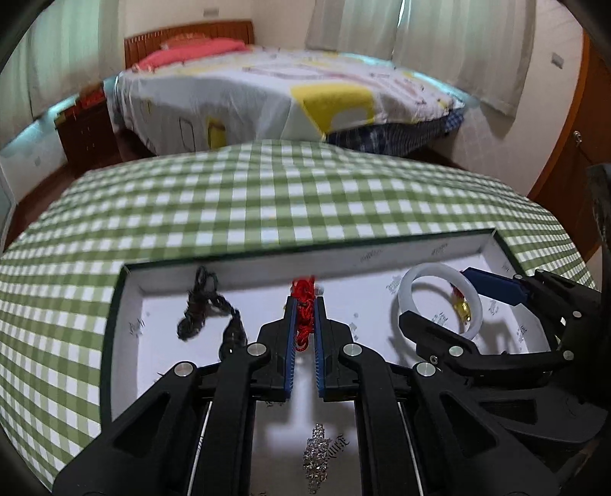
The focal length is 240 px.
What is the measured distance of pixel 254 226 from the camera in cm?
20.6

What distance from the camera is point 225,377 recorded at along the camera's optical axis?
0.208 feet

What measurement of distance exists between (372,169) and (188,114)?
52.3cm

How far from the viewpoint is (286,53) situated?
1.055m

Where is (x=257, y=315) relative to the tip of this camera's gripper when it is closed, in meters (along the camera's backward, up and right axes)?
(-0.020, -0.011, -0.032)

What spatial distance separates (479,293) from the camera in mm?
143

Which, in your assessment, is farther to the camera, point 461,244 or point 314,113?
point 314,113

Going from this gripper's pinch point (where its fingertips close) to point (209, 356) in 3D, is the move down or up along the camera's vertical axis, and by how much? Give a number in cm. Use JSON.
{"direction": "down", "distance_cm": 3.5}

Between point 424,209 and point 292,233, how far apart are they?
0.154m

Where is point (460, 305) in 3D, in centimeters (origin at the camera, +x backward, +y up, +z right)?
(-16.4, -5.0, 13.1)

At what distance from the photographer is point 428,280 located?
0.180m

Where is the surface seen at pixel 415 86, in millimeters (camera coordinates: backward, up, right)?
(-857, 780, 532)

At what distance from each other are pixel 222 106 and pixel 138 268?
41.2 cm

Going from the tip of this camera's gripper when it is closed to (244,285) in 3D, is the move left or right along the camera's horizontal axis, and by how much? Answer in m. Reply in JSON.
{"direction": "left", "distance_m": 0.043}

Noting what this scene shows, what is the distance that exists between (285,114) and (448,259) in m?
0.301

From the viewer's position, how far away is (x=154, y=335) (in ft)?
0.426

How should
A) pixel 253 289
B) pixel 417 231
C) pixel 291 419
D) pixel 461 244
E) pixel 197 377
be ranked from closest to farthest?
pixel 197 377
pixel 291 419
pixel 253 289
pixel 461 244
pixel 417 231

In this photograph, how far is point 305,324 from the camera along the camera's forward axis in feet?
0.397

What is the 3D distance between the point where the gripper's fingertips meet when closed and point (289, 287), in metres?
0.039

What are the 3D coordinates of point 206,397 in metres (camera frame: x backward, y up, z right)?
(-0.063, -0.051, -0.034)

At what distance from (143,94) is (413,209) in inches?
46.25

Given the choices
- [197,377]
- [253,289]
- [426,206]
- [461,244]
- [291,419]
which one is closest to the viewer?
[197,377]

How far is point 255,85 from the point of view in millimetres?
335

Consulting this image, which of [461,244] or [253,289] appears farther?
[461,244]

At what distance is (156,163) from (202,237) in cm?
18.1

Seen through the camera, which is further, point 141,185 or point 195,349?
point 141,185

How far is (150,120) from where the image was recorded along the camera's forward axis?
74.7 centimetres
